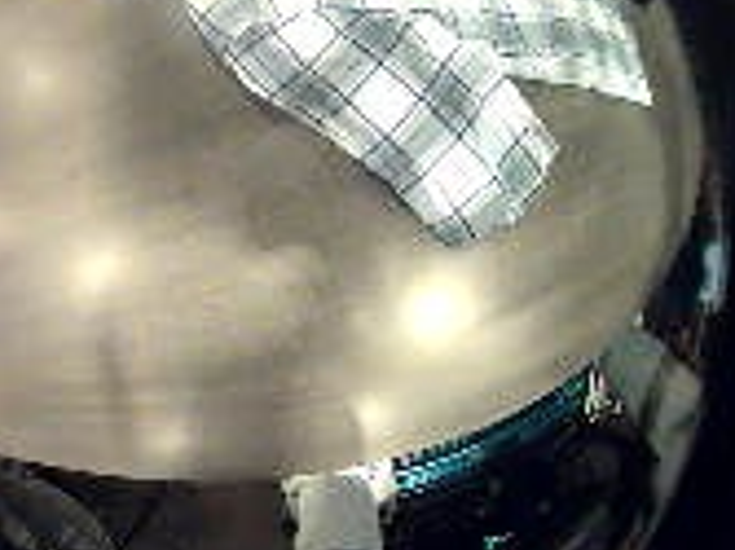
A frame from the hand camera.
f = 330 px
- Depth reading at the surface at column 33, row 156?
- 15.4 cm.
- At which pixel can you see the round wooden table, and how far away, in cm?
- column 99, row 182, 17.9 cm
